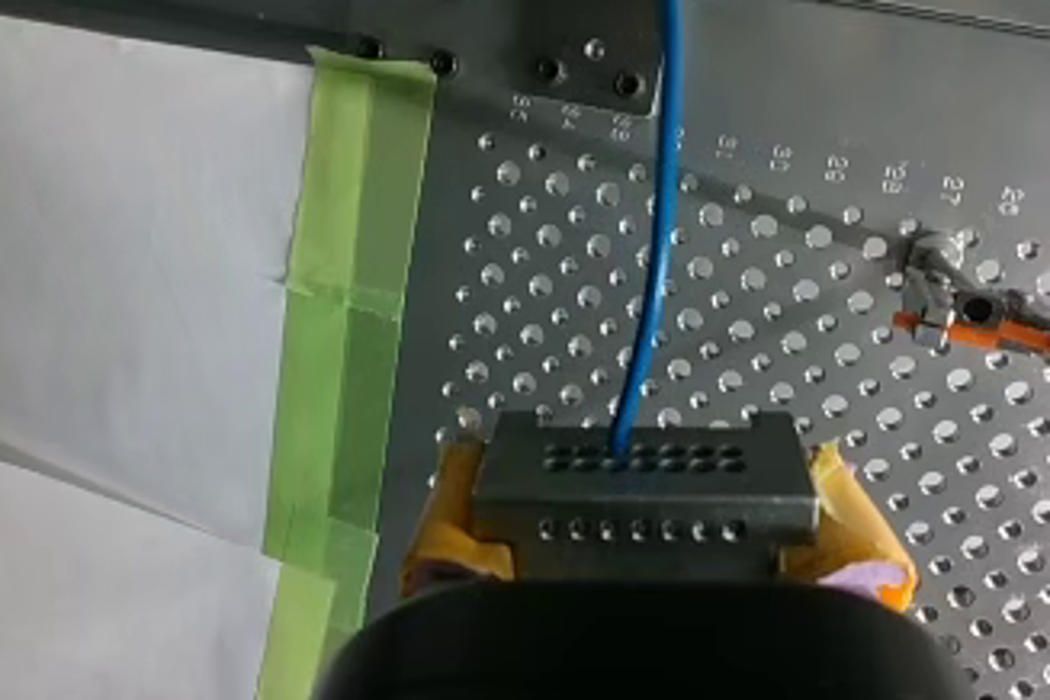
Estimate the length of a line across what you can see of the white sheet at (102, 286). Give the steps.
Real size ≈ 19.5 cm
Opposite edges: (82, 480), (129, 43)
Size in pixels = √((129 - 82)² + (480 - 43)²) = 440 px
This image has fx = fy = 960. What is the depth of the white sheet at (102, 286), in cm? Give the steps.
Distance = focal length · real size / size in pixels = 960 · 19.5 / 440 = 42.5 cm
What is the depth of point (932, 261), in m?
0.33
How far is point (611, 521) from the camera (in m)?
0.12
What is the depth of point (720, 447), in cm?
12.7
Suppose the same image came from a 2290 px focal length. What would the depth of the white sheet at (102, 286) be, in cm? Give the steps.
Distance = focal length · real size / size in pixels = 2290 · 19.5 / 440 = 101.5 cm
